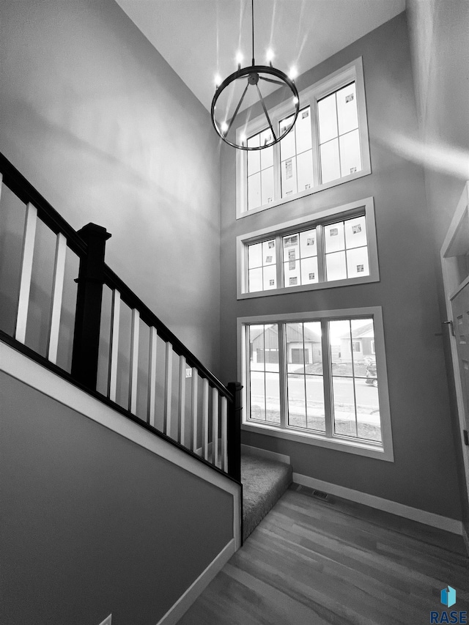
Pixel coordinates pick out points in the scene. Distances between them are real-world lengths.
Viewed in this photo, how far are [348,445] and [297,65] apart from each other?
205 inches

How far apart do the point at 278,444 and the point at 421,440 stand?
1631 millimetres

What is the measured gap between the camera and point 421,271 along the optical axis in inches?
110

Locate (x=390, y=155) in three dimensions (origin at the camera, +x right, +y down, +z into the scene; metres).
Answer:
(1.85, -1.86, 3.10)

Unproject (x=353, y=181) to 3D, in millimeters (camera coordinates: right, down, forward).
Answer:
(1514, -1667, 3328)

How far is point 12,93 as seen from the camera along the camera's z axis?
2145 mm

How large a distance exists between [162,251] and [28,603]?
3.06m

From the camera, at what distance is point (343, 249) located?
11.2 ft

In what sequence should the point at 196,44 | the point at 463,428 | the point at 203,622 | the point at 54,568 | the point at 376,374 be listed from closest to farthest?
the point at 54,568, the point at 203,622, the point at 463,428, the point at 376,374, the point at 196,44

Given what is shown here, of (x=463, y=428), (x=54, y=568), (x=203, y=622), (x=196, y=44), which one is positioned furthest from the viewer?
(x=196, y=44)

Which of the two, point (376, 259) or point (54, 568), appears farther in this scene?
point (376, 259)

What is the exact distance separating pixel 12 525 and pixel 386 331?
3.27m

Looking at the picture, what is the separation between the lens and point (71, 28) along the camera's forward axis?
102 inches

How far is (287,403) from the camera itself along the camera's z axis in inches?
143

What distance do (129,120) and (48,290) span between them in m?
2.31

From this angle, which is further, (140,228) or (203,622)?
(140,228)

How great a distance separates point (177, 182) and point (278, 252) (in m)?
1.77

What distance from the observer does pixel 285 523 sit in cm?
256

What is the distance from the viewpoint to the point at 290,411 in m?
3.61

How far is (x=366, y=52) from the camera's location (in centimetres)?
340

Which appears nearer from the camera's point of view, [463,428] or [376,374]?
[463,428]

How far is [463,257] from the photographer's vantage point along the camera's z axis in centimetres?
211

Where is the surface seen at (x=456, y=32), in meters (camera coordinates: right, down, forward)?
(1.12, -1.41, 1.32)
